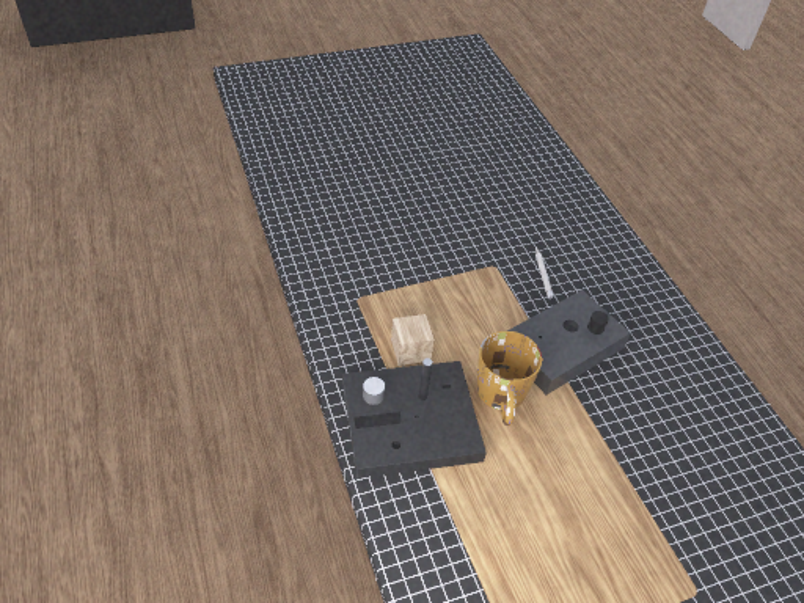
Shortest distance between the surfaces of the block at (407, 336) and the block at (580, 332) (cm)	9.4 centimeters
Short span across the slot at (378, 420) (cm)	1.6 centimeters
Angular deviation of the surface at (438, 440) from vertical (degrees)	90 deg
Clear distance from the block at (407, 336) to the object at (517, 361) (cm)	6.1 centimeters
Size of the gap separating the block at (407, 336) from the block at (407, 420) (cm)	1.8 centimeters
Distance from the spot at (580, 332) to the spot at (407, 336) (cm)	22.4 centimeters
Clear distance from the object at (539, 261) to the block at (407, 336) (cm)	18.9 centimeters
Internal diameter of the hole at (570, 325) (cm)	2.1 centimeters
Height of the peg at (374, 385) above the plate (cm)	2.0 centimeters
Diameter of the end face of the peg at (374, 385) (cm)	2.5 centimeters
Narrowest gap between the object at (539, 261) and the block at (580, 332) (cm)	2.7 centimeters
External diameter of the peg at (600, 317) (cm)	2.2 centimeters
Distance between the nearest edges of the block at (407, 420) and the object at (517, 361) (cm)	1.4 centimeters
